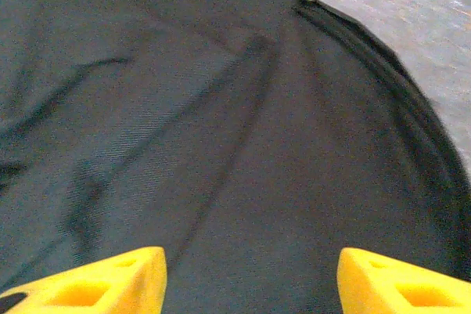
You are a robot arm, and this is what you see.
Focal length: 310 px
What's the approach distance from the fingertips to the zip located at <339, 26>?
In the gripper's forward direction, the gap from the tips to the zip located at <339, 26> measures 17.5 cm.
In image space from the wrist cam, does the gripper go up or down toward the zip located at <339, 26>?
To line up on the zip located at <339, 26>, the camera view shows the gripper should go up.
Looking at the image, is the zip located at <339, 26> situated on the gripper's left or right?
To grasp the zip located at <339, 26>, the jaws have to slide right.
